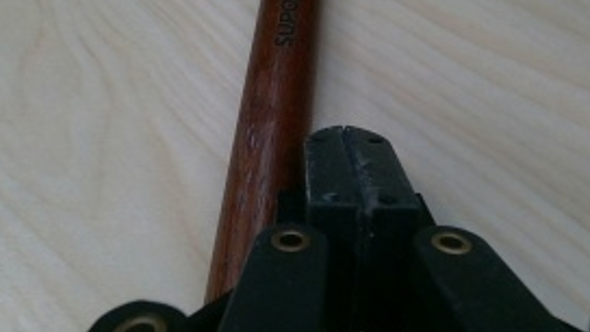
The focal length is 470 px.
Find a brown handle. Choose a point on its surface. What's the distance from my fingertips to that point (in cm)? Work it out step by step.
Where the fingertips would meet: at (333, 157), depth ≈ 11.2 cm
Brown handle: at (276, 103), depth ≈ 9.9 cm
Forward = object depth - fingertip depth = 9.9 - 11.2 = -1.3 cm
Right of the fingertips ≈ -1.3 cm
Down from the fingertips ≈ -1.2 cm
Straight-line distance = sqrt(forward^2 + right^2 + down^2) = sqrt((-1.3)^2 + (-1.3)^2 + (-1.2)^2) = 2.2 cm
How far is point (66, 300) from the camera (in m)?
0.106
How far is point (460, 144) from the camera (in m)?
0.126
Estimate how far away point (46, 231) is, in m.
0.114
